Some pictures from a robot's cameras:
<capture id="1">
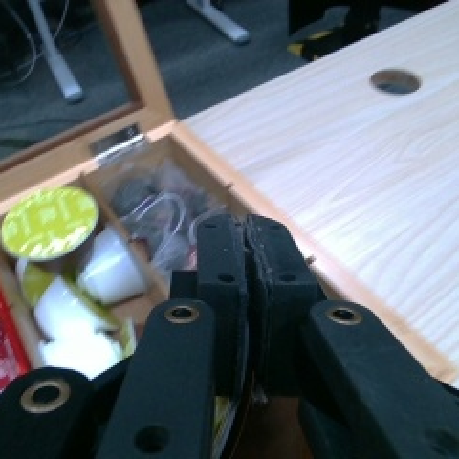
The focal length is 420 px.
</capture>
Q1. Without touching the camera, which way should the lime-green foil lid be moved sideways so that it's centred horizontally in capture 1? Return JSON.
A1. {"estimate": "right"}

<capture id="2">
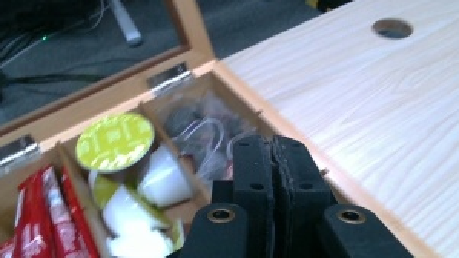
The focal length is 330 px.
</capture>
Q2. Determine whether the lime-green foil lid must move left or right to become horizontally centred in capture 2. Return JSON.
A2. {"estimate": "right"}

